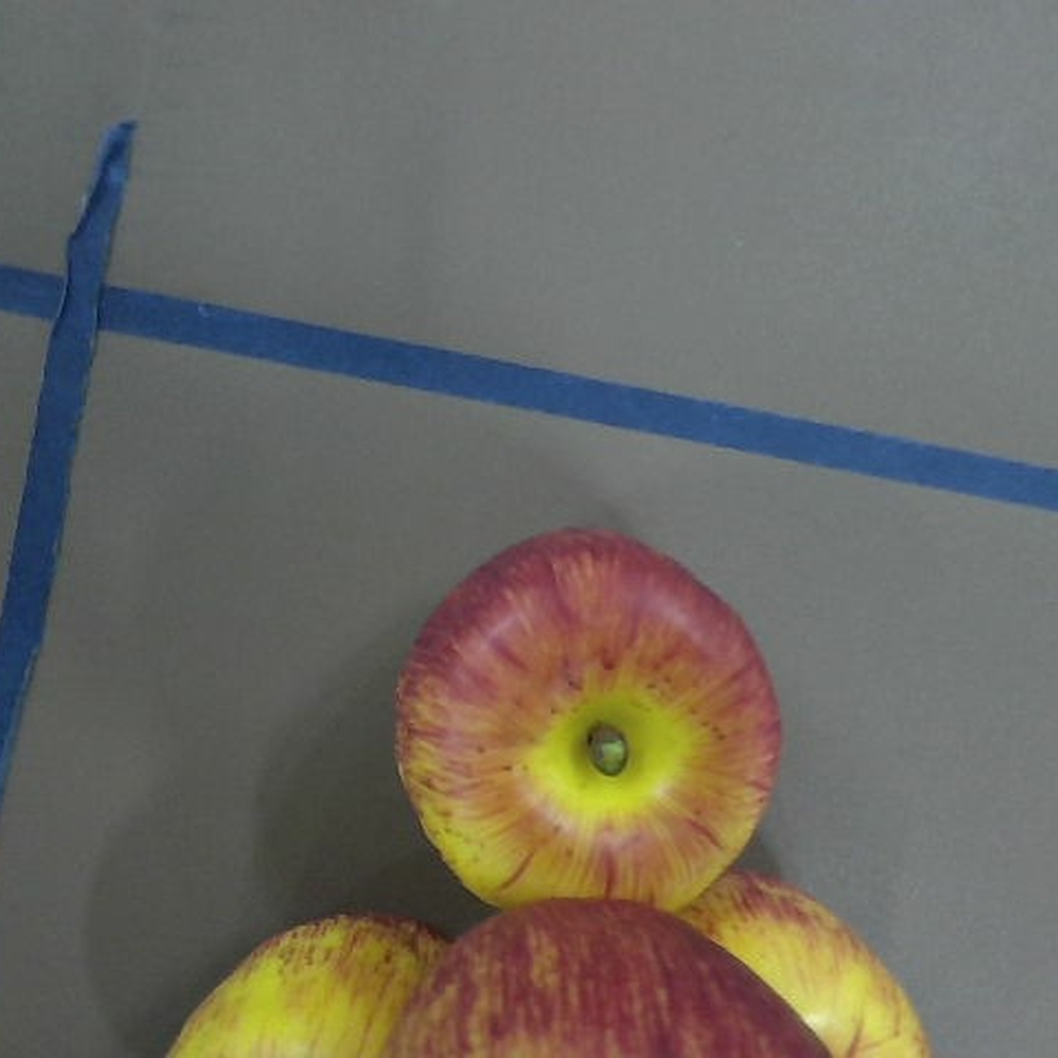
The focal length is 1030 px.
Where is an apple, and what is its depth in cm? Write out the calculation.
Position in the image: (589, 732)
Edge pixels: (397, 718), (779, 718)
Size in pixels = 779 − 397 = 382 px
True size ≈ 6.1 cm
Distance from the camera = focal length × true size / size in pixels = 1030 × 6.1 / 382 = 16.4 cm
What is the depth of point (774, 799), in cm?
22.3
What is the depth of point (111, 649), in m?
0.207
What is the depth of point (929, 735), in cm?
22.7
